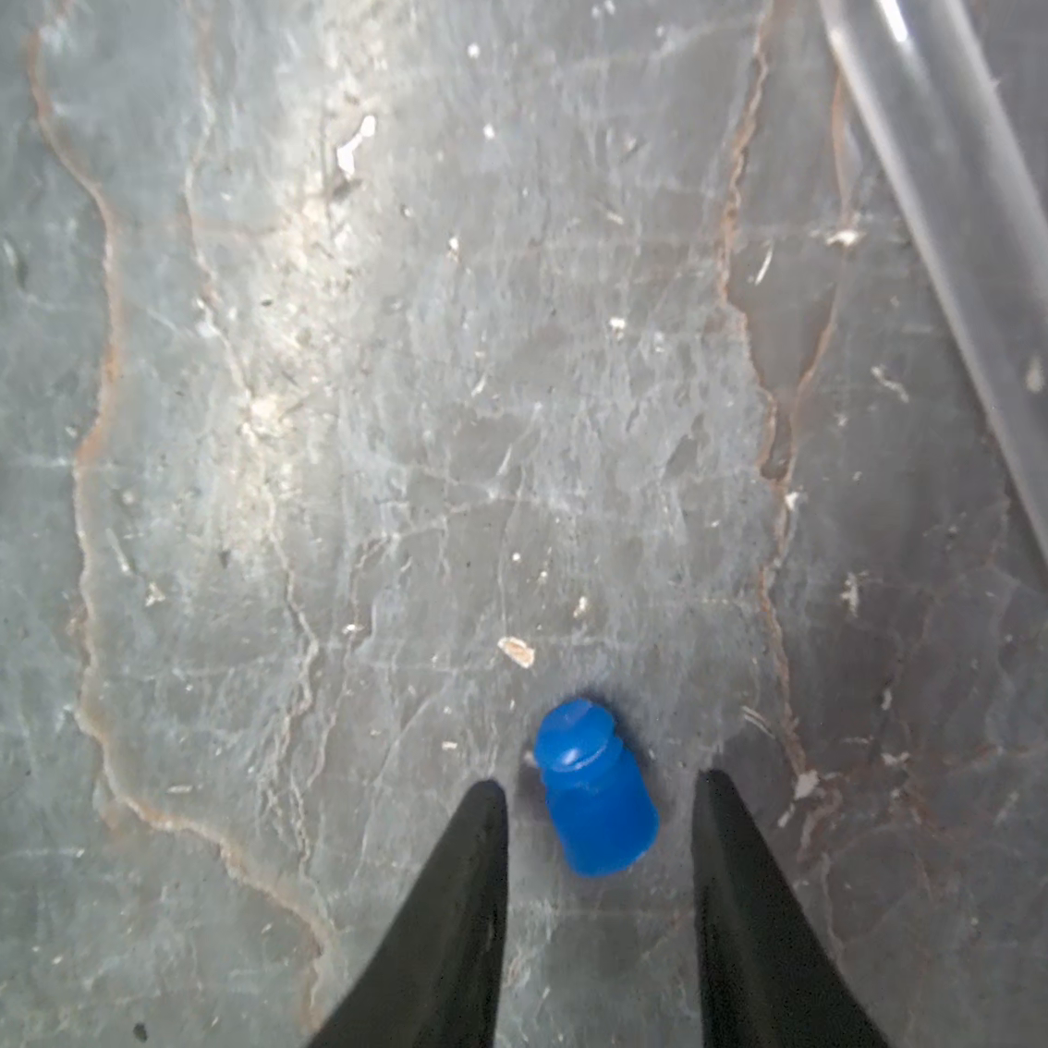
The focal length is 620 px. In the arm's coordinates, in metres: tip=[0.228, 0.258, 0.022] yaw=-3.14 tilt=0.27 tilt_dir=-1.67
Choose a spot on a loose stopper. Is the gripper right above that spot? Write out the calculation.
Loose stopper: pixel (598, 808)
Going straight down, the gripper lands at: (593, 801)
Offset right in the picture: about 0.001 m
Offset up in the picture: about -0.001 m
Picture right, in the arm's axes = (cos(yaw), sin(yaw)) = (cos(-3.14), sin(-3.14)) = (-1.000, -0.002)
Picture up, in the arm's axes = (-sin(yaw), cos(yaw)) = (0.002, -1.000)
Move = offset right * picture right + offset up * picture up = 0.001 * (-1.000, -0.002) + (-0.001) * (0.002, -1.000) = (-0.001, 0.001) m
Target = tip + move = (0.228, 0.258) + (-0.001, 0.001) = (0.227, 0.259) m
Distance to move = sqrt((-0.001)^2 + 0.001^2) = 0.001 m
Lined up (within 0.02 m)? 0.001 < 0.02, so yes
